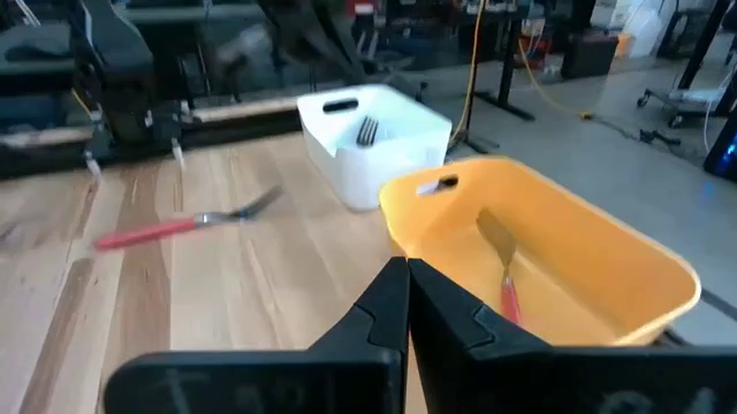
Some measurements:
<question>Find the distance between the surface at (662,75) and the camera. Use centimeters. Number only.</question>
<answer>395</answer>
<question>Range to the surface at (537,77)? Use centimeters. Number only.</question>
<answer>388</answer>
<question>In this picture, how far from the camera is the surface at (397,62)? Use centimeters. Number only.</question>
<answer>353</answer>
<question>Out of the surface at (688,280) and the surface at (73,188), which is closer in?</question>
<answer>surface at (688,280)</answer>
